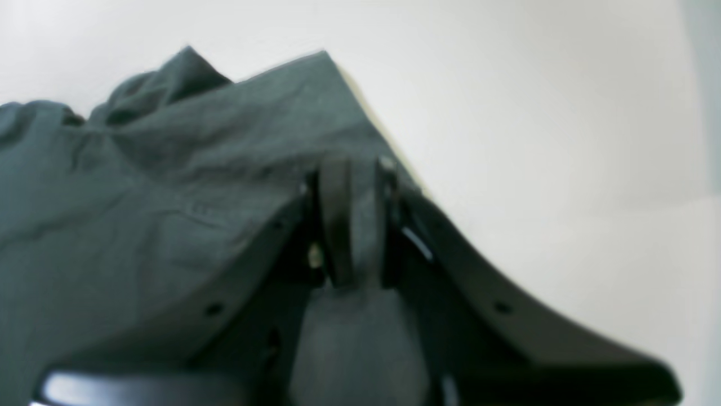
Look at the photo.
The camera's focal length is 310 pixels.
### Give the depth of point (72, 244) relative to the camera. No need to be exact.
The camera is 19 centimeters from point (72, 244).

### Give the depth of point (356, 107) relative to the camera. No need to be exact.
The camera is 18 centimeters from point (356, 107).

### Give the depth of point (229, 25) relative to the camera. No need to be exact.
The camera is 22 centimeters from point (229, 25).

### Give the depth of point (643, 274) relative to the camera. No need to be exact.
The camera is 13 centimeters from point (643, 274).

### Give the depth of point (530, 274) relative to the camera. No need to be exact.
The camera is 14 centimeters from point (530, 274).

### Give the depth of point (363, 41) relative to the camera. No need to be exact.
The camera is 19 centimeters from point (363, 41).

